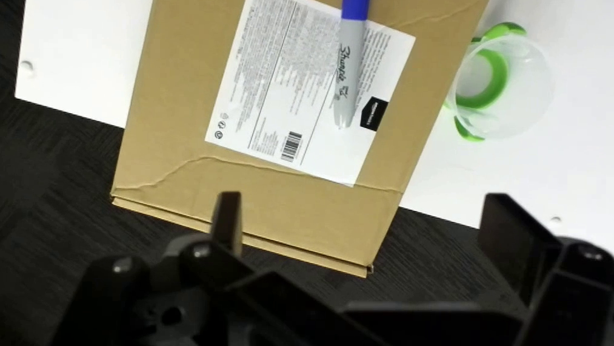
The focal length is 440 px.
| sensor-to-lone marker located at [352, 38] distance (centimetres) | 34 |
| 3D distance between the point at [50, 157] and the lone marker located at [352, 38] (centimetres) | 105 |
| camera proximity the point at [566, 195] vs the point at [267, 247] | point at [267, 247] |
| viewer distance to the point at [278, 227] (centimetres) | 41 |
| far object the point at [327, 99] vs the point at [484, 104] | point at [484, 104] |
